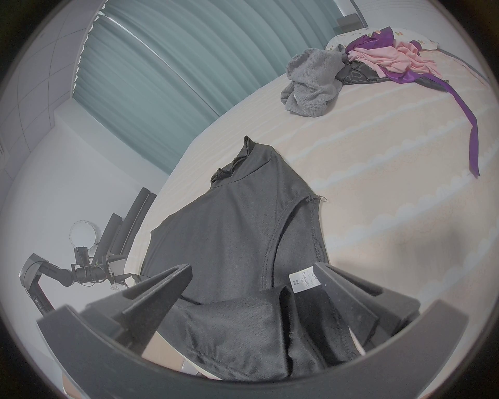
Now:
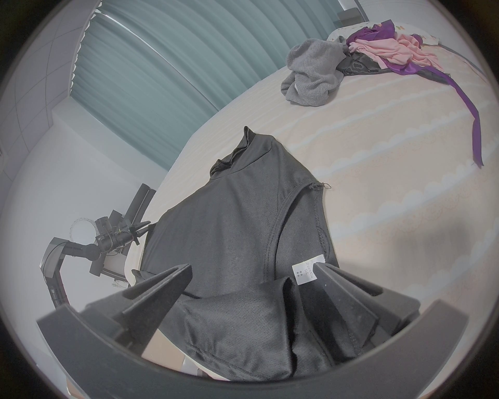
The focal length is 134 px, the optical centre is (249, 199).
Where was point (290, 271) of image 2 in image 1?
[287, 280]
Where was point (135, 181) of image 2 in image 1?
[136, 184]
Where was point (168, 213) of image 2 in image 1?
[169, 219]
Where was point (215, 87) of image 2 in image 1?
[216, 93]
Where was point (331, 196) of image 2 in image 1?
[327, 209]
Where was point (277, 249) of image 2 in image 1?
[274, 258]
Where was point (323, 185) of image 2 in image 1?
[319, 197]
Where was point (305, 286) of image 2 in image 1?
[301, 295]
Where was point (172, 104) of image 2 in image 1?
[174, 109]
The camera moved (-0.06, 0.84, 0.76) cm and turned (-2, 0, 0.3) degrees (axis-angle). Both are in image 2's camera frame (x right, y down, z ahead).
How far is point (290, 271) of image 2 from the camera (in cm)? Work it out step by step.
In image 1: (287, 280)
Lens distortion: too large to triangulate
Depth ≈ 11.9 cm
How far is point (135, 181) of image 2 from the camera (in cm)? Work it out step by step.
In image 1: (136, 184)
Lens distortion: too large to triangulate
Depth ≈ 188.9 cm
